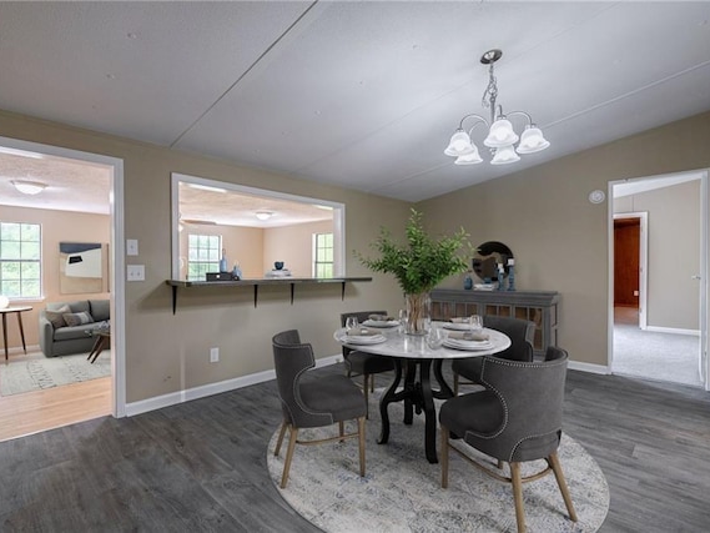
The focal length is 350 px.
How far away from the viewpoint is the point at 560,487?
1.77 metres

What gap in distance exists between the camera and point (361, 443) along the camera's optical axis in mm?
2124

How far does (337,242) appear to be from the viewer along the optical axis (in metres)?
4.74

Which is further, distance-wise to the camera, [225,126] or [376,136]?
[376,136]

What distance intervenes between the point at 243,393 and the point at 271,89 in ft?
8.98

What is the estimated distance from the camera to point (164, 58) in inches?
78.7

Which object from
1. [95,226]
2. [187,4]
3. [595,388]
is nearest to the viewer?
[187,4]

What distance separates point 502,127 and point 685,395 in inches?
130

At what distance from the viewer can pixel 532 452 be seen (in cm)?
169

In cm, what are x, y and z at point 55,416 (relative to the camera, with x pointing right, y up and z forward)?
(-256, -128, 292)

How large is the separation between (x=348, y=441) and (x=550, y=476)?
1282mm

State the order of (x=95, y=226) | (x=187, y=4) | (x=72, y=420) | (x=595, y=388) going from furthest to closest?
1. (x=95, y=226)
2. (x=595, y=388)
3. (x=72, y=420)
4. (x=187, y=4)

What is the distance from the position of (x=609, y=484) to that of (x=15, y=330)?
7.18 metres

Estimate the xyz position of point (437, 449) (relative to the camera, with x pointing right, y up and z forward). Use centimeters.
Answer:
(57, -128, 249)

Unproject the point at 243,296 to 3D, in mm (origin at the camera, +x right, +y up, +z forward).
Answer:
(-1178, -316, 3696)

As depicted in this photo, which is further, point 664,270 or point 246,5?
point 664,270

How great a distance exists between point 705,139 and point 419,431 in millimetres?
4050

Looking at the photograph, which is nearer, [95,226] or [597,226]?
[597,226]

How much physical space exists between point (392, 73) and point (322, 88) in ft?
1.61

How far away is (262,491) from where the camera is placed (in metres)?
1.97

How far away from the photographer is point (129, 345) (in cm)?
291

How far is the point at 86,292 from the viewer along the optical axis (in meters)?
5.78

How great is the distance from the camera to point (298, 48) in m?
2.07
